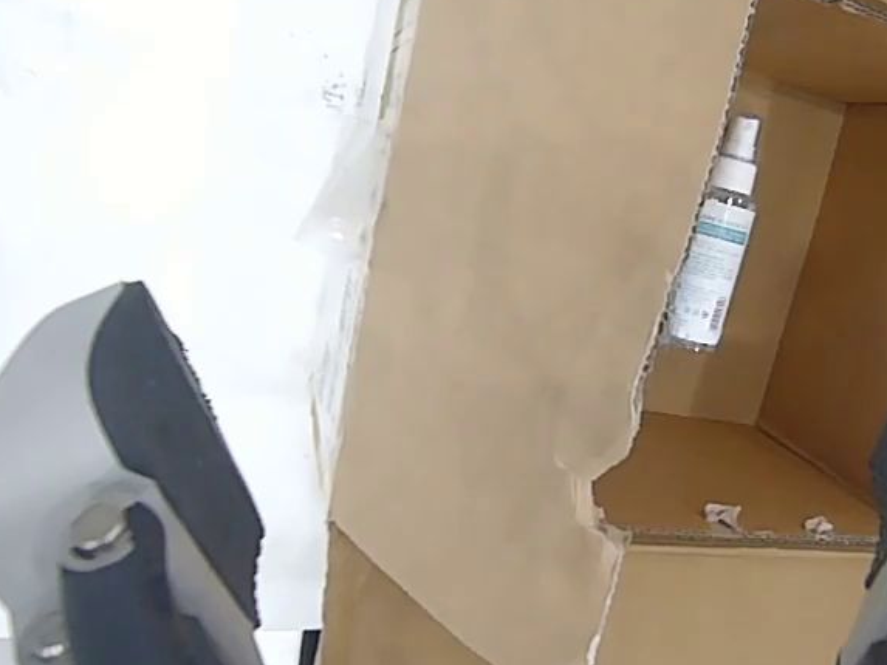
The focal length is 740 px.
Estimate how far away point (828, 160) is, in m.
0.490
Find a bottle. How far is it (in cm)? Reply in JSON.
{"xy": [703, 291], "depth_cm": 43.2}
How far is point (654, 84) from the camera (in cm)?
16.7
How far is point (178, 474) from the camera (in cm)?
9.8
